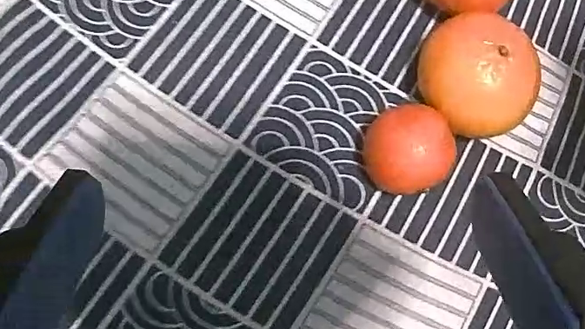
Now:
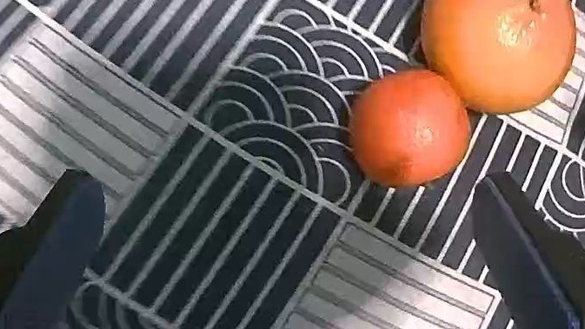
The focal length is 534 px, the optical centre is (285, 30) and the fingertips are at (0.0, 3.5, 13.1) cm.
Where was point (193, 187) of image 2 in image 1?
[242, 198]
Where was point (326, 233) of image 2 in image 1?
[346, 232]
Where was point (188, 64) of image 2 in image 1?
[236, 104]
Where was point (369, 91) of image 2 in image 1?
[378, 121]
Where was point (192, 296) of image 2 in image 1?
[241, 282]
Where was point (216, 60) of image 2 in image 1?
[258, 100]
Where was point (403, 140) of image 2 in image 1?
[404, 156]
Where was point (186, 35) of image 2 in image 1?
[234, 81]
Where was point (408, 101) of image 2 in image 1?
[409, 127]
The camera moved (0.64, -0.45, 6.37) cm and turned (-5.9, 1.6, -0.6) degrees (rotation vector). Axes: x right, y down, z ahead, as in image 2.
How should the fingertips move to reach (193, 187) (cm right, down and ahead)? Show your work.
Same point in image 1: (242, 198)
Lens distortion: small
Without the rotation = (242, 198) rotated by (5.9, -1.6, 0.6) degrees = (227, 139)
Shift in y = 139 − 187 = -48 px
Pixels from centre = 139 − 30 = 109 px
Depth = (focal length × move down − pixels from centre × move ahead) / shift = (534 × (-0.45) − 109 × 6.37) / (-48) = (-240.3 − 694.33) / (-48) = -934.63 / (-48) = 19.5 cm
Right of the camera ≈ -3.5 cm
Down from the camera ≈ 6.0 cm
Offset = (right, down, depth) − fingertips = (-3.5, 6.0, 19.5) − (0.0, 3.5, 13.1) = (-3.5, 2.5, 6.4) cm
Between the fingers? no
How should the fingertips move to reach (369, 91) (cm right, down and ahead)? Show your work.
Same point in image 1: (378, 121)
Lens distortion: small
Without the rotation = (378, 121) rotated by (5.9, -1.6, 0.6) degrees = (361, 66)
Shift in y = 66 − 91 = -25 px
Pixels from centre = 66 − 30 = 36 px
Depth = (focal length × move down − pixels from centre × move ahead) / shift = (534 × (-0.45) − 36 × 6.37) / (-25) = (-240.3 − 229.32) / (-25) = -469.62 / (-25) = 18.8 cm
Right of the camera = (x − centre x) × depth / focal length = (369 − 285) × 18.8 / 534 = 3.0 cm
Down from the camera = (y − centre y) × depth / focal length = (91 − 30) × 18.8 / 534 = 2.1 cm
Offset = (right, down, depth) − fingertips = (3.0, 2.1, 18.8) − (0.0, 3.5, 13.1) = (3.0, -1.4, 5.7) cm
Between the fingers? no
